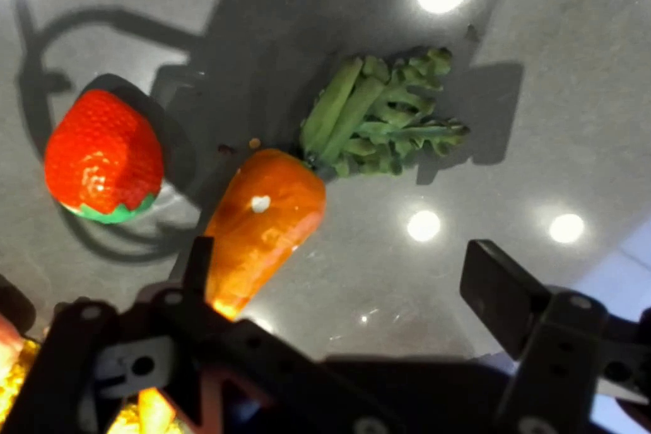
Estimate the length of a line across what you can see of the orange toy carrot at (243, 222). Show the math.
Actual size ≈ 3.6 cm
Endpoints: (220, 202), (285, 260)
Size in pixels = √((285 - 220)² + (260 - 202)²) = 87 px
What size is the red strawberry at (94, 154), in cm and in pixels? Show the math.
Actual size ≈ 4.5 cm
Endpoints: (57, 127), (154, 199)
Size in pixels = √((154 - 57)² + (199 - 127)²) = 121 px
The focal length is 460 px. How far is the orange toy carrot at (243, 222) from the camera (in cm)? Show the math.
Depth = focal length · actual size / size in pixels = 460 · 3.6 / 87 = 19.0 cm
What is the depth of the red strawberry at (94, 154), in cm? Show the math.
Depth = focal length · actual size / size in pixels = 460 · 4.5 / 121 = 17.1 cm
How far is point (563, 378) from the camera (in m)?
0.082
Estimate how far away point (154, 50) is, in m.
0.191
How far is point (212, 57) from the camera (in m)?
0.194
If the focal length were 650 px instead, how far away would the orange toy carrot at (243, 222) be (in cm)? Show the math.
Depth = focal length · actual size / size in pixels = 650 · 3.6 / 87 = 26.9 cm
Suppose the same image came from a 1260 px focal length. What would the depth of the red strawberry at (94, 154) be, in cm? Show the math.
Depth = focal length · actual size / size in pixels = 1260 · 4.5 / 121 = 46.9 cm
